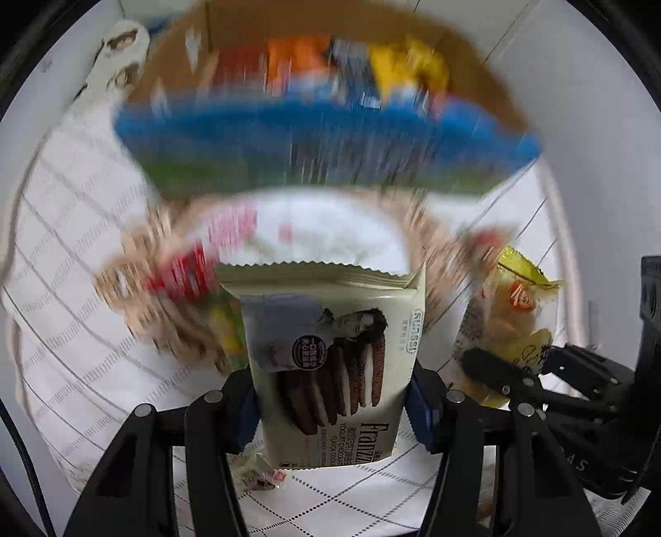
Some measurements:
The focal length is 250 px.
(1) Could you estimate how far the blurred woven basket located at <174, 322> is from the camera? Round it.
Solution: About 20 cm from the camera.
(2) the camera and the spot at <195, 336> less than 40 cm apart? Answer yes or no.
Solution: yes
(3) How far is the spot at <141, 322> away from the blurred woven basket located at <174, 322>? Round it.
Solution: Estimated: 4 cm.
